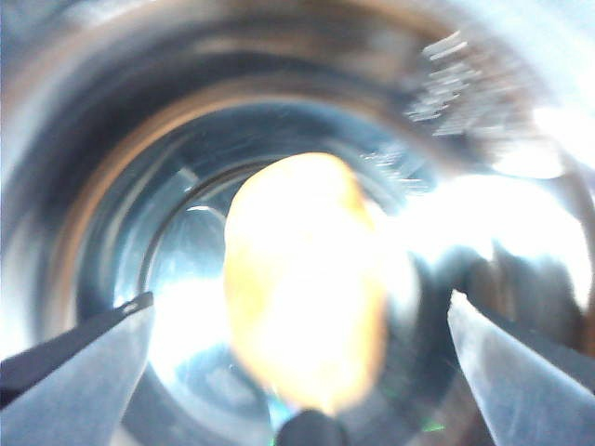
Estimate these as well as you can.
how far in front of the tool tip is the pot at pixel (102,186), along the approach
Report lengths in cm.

5.7 cm

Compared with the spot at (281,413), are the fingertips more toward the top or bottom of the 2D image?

top

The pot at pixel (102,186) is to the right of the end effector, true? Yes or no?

no

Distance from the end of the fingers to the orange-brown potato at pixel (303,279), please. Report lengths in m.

0.007 m

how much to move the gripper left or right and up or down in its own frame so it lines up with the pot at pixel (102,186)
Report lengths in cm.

left 8.6 cm, then up 2.2 cm

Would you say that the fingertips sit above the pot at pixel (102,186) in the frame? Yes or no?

no

